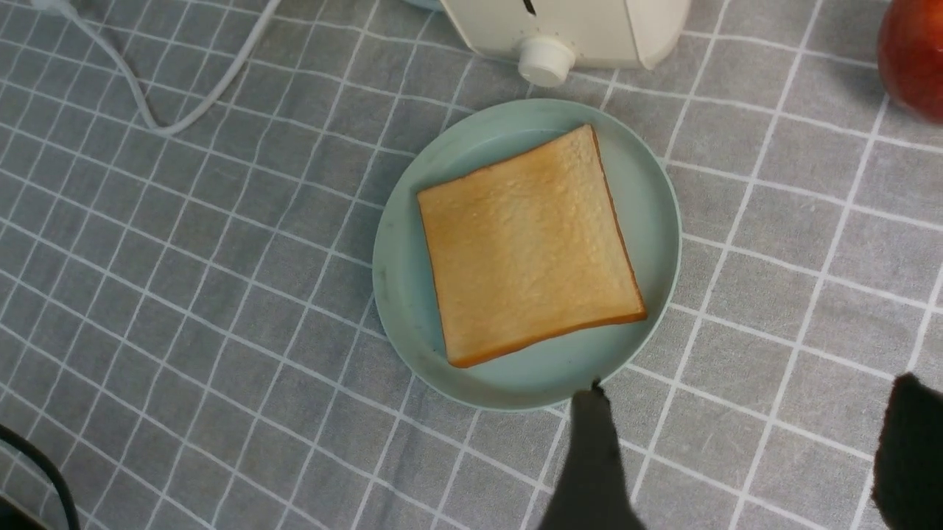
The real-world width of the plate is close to 18.8 centimeters.
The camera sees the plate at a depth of 38.2 centimeters.
